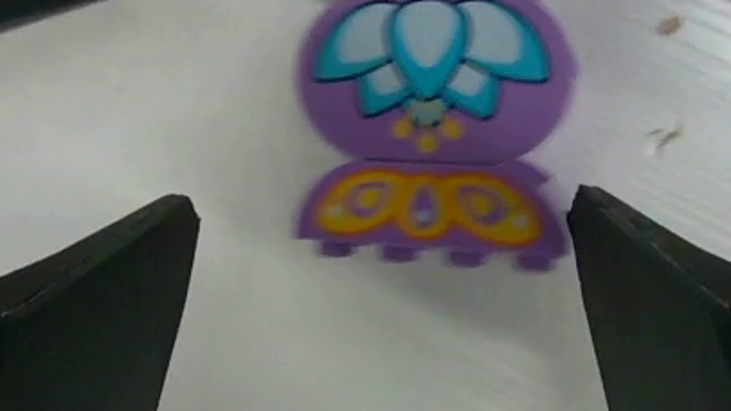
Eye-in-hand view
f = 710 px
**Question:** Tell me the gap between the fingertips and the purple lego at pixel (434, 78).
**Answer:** 3.0 cm.

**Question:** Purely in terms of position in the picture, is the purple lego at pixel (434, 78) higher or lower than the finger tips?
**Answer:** Higher.

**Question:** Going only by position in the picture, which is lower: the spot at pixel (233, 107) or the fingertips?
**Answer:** The fingertips.

